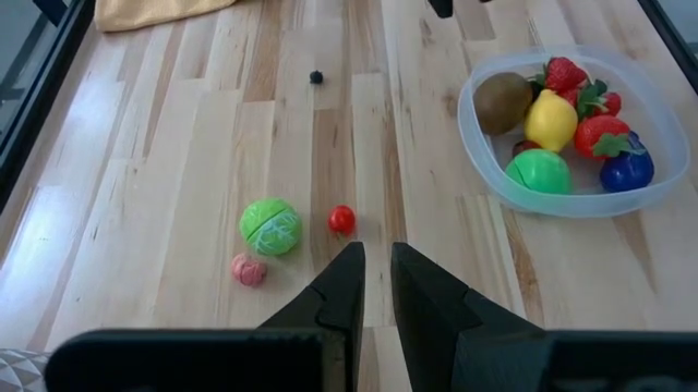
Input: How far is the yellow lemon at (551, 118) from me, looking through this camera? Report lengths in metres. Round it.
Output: 0.31m
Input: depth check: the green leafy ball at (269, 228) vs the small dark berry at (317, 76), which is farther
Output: the small dark berry
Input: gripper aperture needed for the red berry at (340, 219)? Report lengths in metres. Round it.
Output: 0.02m
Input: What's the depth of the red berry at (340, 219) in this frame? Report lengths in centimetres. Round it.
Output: 30cm
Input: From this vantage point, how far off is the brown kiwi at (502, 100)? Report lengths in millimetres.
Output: 314mm
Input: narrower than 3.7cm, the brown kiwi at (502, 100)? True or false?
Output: false
